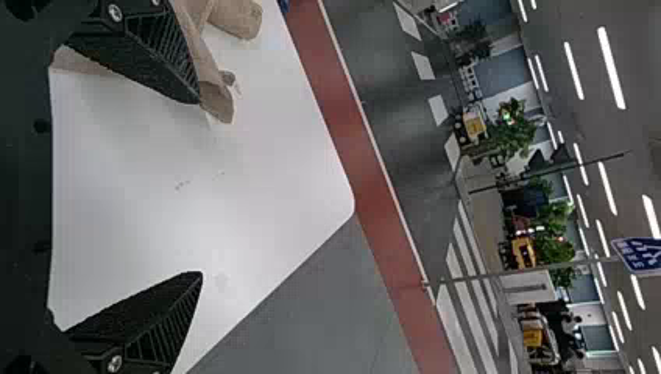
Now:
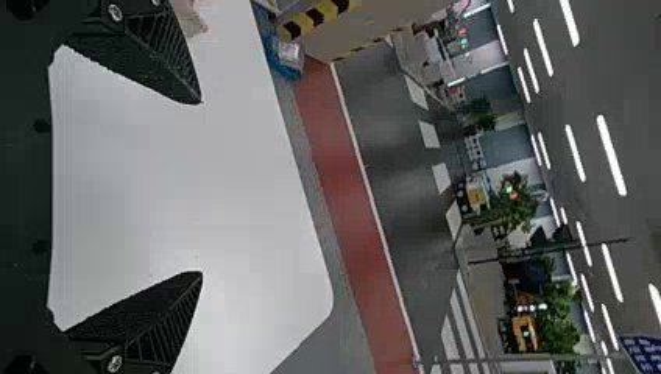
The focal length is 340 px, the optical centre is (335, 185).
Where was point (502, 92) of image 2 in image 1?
[497, 13]
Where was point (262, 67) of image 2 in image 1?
out of view
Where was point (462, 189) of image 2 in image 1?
[459, 120]
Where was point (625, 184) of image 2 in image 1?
[625, 98]
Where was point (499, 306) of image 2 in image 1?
[499, 231]
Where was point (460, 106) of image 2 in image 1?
[453, 34]
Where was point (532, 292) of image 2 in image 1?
[529, 215]
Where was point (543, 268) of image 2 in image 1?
[540, 192]
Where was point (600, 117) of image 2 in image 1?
[601, 30]
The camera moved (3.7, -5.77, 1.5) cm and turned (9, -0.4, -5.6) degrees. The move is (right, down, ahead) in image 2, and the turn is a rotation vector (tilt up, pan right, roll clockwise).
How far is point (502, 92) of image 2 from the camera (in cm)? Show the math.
Same point in image 1: (497, 13)
Lens distortion: small
Without the rotation = (497, 13) rotated by (-9, 0.4, 5.6) degrees = (503, 90)
Disparity in y = 90 - 92 = -2 px, too small to triangulate
Depth ≈ 1346.8 cm
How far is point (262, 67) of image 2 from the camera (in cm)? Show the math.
Same point in image 1: out of view, so can't triangulate
Depth ≈ 56.7 cm
